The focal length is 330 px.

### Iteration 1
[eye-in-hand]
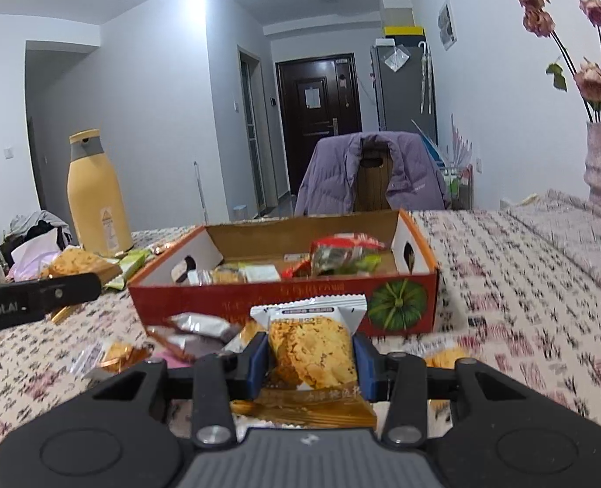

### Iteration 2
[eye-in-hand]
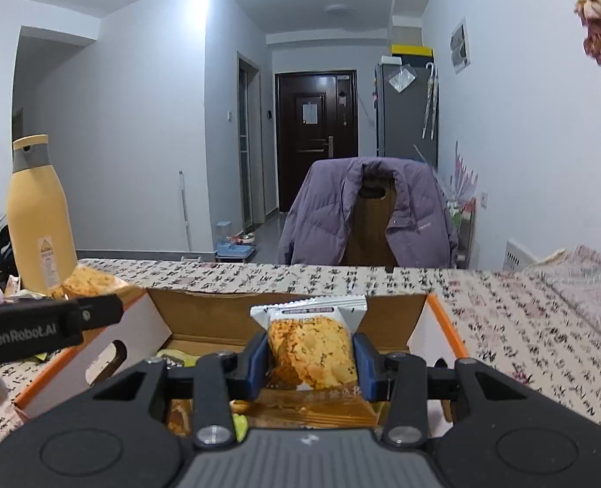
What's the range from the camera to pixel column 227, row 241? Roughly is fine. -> 10 feet
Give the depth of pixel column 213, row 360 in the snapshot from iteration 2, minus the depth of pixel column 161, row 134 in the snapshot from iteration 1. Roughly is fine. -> -9 feet
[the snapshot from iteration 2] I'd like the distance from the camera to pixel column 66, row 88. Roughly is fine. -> 9 feet
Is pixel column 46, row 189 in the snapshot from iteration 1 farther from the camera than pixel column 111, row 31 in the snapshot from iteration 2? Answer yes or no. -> Yes
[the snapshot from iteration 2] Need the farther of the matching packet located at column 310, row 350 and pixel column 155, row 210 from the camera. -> Pixel column 155, row 210
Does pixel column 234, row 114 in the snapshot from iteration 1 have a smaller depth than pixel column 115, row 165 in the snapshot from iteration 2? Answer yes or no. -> No
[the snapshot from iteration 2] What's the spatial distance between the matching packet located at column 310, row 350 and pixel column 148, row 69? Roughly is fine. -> 10 feet
